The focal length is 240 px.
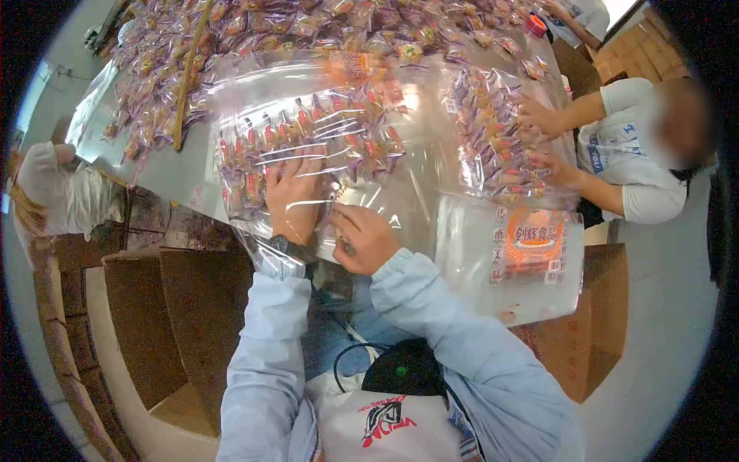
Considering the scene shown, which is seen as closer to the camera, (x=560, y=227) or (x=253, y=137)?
(x=253, y=137)

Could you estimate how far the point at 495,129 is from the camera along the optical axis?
1.341 feet

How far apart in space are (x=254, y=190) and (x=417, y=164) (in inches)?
12.09

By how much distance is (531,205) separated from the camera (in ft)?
1.313

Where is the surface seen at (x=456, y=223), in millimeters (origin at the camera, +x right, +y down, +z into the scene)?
(170, -9, 415)

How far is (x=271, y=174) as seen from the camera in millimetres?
355

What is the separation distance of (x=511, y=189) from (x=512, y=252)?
128 millimetres

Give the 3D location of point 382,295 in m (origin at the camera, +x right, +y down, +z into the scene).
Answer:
(0.030, 0.113, 0.389)

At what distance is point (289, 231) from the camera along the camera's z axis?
0.332 m

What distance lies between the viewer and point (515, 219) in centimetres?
40.7

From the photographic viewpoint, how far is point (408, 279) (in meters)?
0.363

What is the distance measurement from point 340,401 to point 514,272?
41.5 centimetres

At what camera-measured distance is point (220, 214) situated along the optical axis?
41.5 cm

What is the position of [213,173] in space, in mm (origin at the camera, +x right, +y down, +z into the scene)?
(-323, -118, 422)

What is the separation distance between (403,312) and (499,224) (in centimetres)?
24.8

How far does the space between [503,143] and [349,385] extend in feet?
1.847

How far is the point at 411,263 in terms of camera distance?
0.377m

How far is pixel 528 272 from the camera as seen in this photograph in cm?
41.4

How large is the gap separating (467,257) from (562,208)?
0.282 meters
